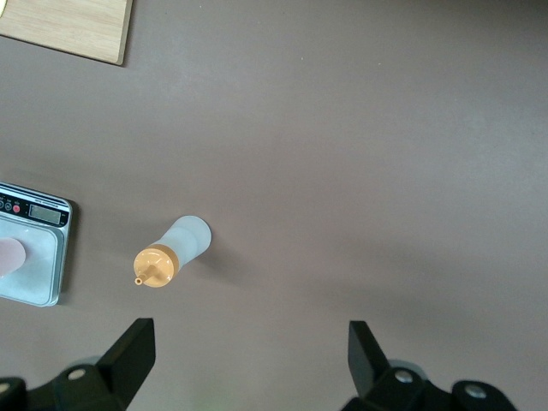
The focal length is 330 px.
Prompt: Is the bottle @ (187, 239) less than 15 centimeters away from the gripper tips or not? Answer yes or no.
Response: No

